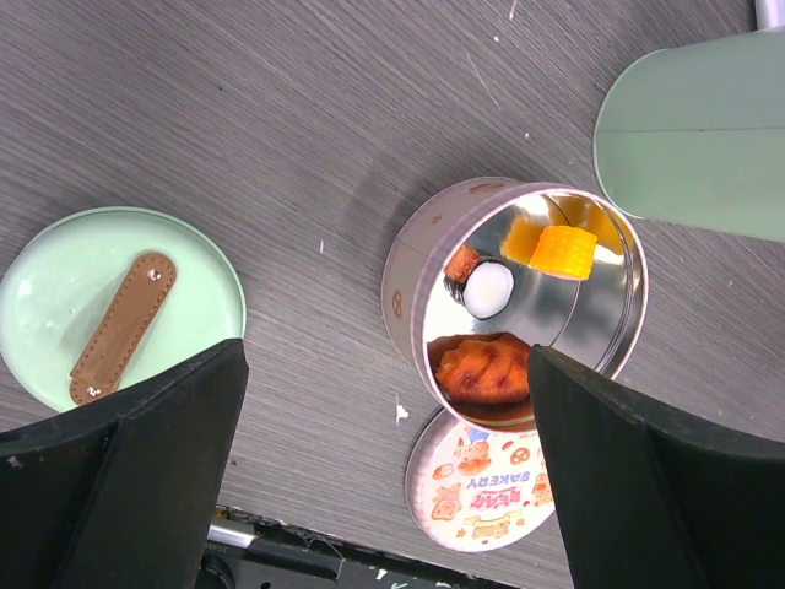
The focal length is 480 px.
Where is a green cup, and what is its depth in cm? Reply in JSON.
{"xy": [691, 128], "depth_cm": 24.0}
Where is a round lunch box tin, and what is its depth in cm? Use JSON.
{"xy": [590, 319], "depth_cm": 29.6}
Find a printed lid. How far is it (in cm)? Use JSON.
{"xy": [478, 485], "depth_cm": 33.3}
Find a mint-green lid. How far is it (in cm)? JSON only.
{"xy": [58, 288], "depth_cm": 20.8}
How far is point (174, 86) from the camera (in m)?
0.22
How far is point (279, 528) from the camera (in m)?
0.31
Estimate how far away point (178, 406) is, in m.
0.10
